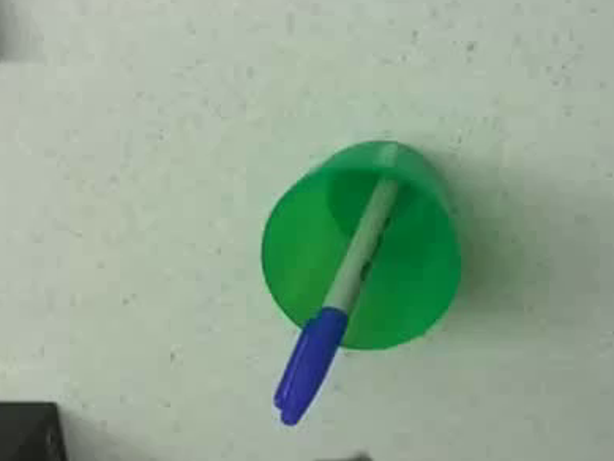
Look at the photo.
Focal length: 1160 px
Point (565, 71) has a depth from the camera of forty-nine centimetres.
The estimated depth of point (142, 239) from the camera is fifty-five centimetres.
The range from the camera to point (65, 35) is fifty-two centimetres.
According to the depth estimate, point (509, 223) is fifty-two centimetres from the camera.
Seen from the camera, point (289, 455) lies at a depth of fifty-eight centimetres.
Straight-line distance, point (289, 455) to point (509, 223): seventeen centimetres.
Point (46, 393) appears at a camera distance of fifty-nine centimetres.
